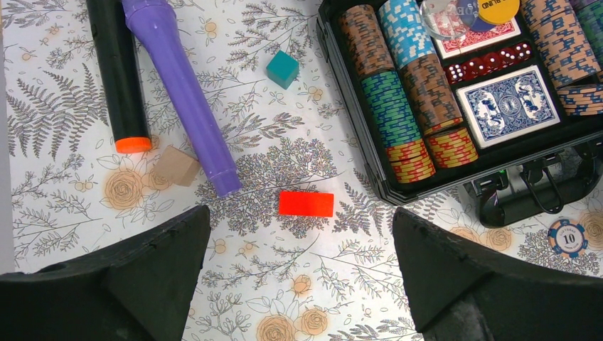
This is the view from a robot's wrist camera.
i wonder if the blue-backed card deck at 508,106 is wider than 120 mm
No.
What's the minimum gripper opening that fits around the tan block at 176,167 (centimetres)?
It measures about 3.8 cm.
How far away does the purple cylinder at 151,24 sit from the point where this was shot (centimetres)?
Close to 29.7 cm.
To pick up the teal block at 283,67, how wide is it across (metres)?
My estimate is 0.030 m.
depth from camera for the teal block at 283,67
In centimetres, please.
Somewhere near 31.3 cm.
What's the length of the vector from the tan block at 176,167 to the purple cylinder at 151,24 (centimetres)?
approx 14.3 cm
